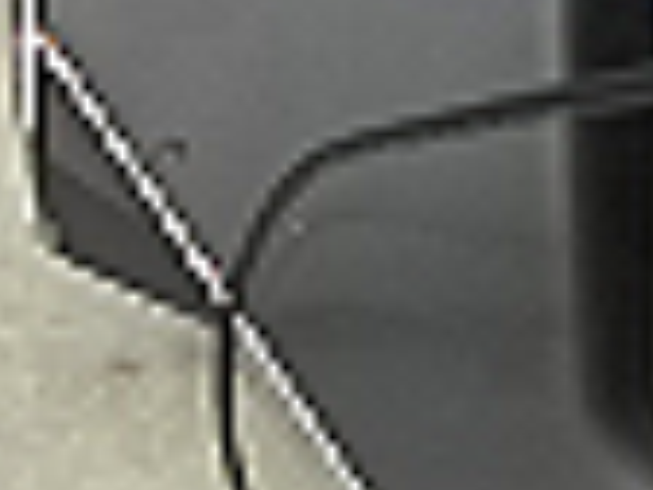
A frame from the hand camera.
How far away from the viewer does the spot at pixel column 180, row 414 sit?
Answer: 709 mm, roughly.
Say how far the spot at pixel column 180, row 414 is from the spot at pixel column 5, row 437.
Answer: Looks like 104 mm.
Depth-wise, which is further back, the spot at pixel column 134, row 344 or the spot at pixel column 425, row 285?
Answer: That would be the spot at pixel column 134, row 344.
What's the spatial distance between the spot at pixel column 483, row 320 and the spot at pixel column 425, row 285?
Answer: ~25 mm
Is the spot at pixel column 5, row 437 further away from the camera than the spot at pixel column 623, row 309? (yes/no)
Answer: Yes
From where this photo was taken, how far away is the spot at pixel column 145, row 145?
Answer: The depth is 410 mm.
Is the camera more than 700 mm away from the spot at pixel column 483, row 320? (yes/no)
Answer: No
